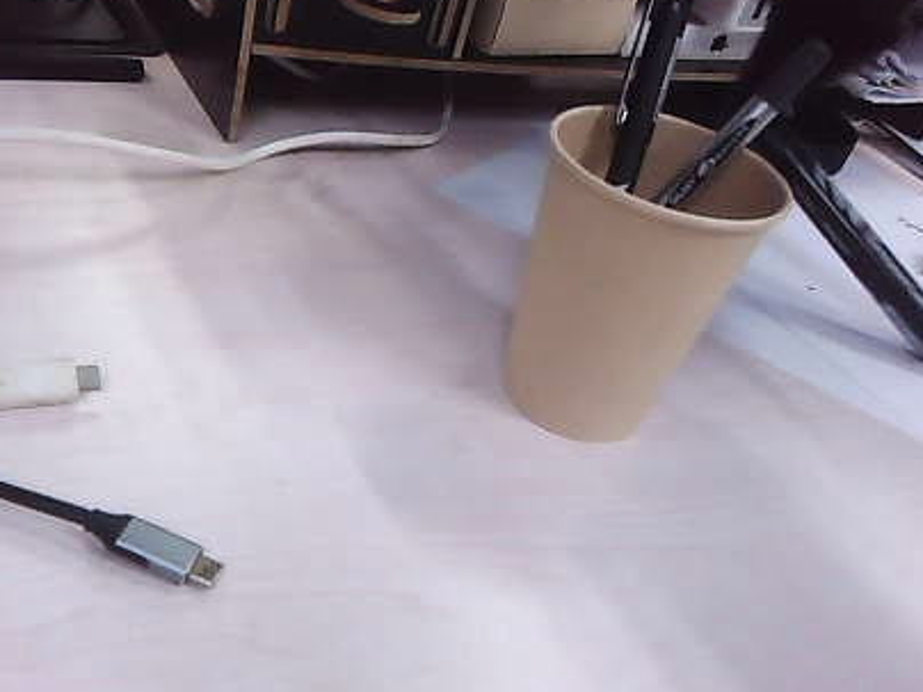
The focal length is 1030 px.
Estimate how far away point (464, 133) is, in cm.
53.4
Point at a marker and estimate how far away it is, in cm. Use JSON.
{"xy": [670, 7], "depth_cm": 31.2}
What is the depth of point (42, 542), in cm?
27.0
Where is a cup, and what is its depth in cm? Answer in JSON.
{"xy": [629, 275], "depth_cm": 30.5}
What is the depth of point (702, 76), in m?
0.573
